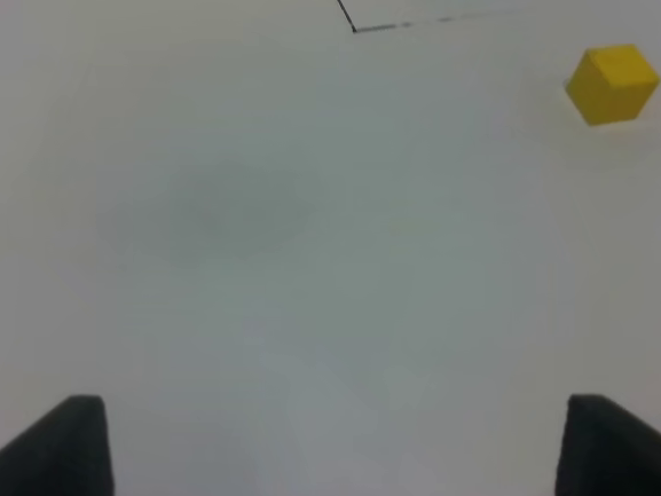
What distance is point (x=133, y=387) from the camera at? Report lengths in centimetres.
approximately 36 centimetres

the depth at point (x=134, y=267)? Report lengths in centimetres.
approximately 40 centimetres

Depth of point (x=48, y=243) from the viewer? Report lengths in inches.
approximately 16 inches

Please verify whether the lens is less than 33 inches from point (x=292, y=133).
yep

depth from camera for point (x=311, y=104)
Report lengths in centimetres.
approximately 48 centimetres

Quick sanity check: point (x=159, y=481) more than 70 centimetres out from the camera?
nope

